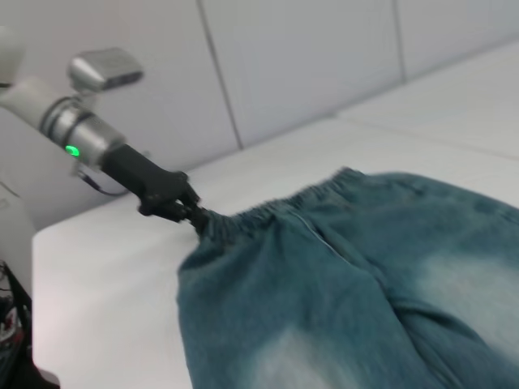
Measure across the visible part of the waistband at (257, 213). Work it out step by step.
Real size ≈ 19.1 cm
Edge pixels: (204, 230), (353, 185)
Size in the image = √((353 - 204)² + (230 - 185)²) = 156 px
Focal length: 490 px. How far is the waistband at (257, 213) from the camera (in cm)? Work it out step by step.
Depth = focal length · real size / size in the image = 490 · 19.1 / 156 = 60.0 cm
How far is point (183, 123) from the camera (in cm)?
86.5
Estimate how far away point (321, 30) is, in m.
0.912
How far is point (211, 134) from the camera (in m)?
0.892
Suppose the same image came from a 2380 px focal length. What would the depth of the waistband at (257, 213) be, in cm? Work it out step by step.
Depth = focal length · real size / size in the image = 2380 · 19.1 / 156 = 291.4 cm
